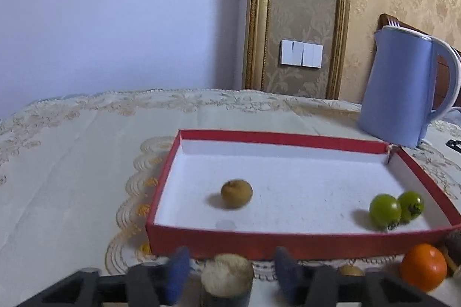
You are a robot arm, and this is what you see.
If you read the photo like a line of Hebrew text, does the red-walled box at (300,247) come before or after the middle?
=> before
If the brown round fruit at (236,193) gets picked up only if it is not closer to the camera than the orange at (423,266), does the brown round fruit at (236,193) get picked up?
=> yes
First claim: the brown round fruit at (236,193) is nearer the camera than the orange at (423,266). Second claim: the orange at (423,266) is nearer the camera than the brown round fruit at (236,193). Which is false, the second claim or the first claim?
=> the first claim
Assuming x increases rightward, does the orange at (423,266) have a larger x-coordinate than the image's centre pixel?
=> yes
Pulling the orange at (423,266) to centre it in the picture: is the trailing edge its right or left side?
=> right
